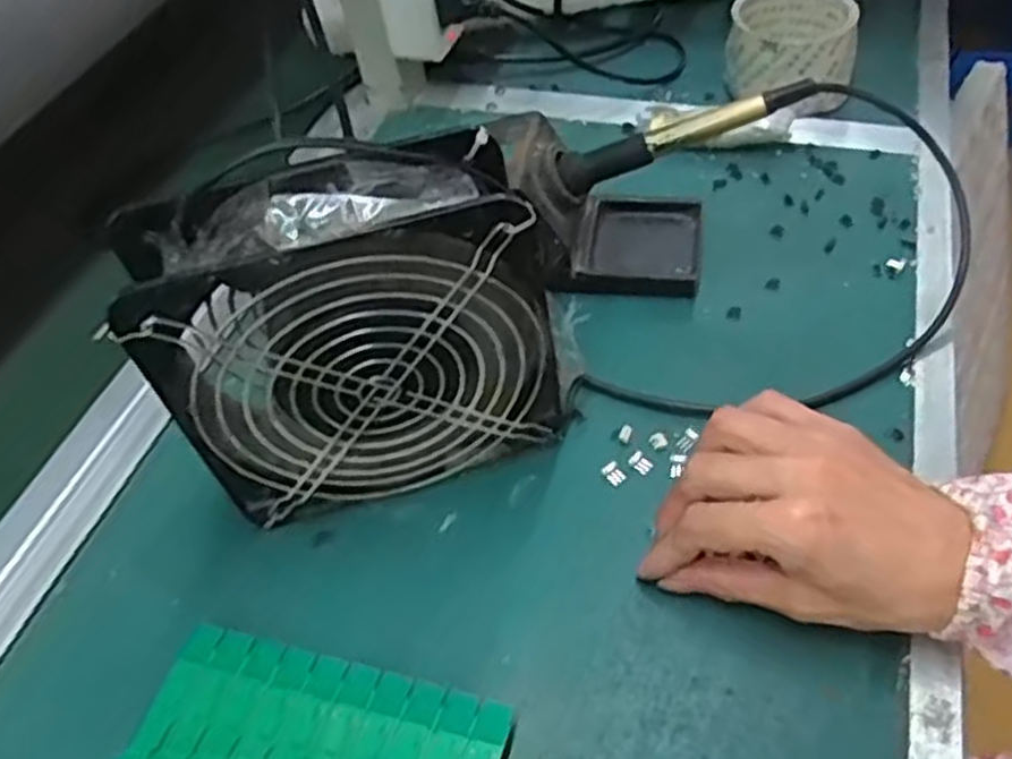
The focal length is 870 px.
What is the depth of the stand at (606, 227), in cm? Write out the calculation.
Opposite edges: (486, 130), (701, 250)
Actual span ≈ 13.7 cm
Span in the image = √((701 - 486)² + (250 - 130)²) = 246 px
Distance = focal length × actual span / span in the image = 870 × 13.7 / 246 = 48.5 cm
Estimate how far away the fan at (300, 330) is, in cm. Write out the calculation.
Opposite edges: (96, 337), (526, 201)
Actual span ≈ 19.1 cm
Span in the image = √((526 - 96)² + (337 - 201)²) = 451 px
Distance = focal length × actual span / span in the image = 870 × 19.1 / 451 = 36.8 cm
